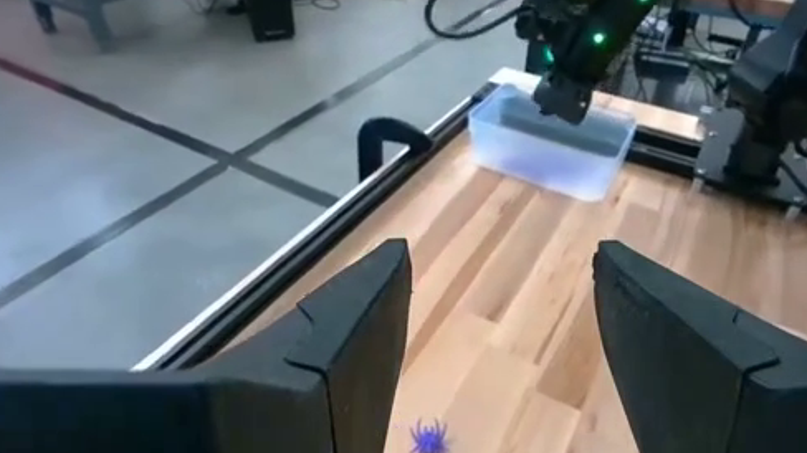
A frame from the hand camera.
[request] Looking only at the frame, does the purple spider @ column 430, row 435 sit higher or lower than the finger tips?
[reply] lower
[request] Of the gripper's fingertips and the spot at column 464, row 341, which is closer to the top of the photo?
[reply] the gripper's fingertips
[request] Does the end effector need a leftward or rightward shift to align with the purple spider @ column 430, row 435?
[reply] left
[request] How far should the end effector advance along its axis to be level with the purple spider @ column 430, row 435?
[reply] 7.9 inches
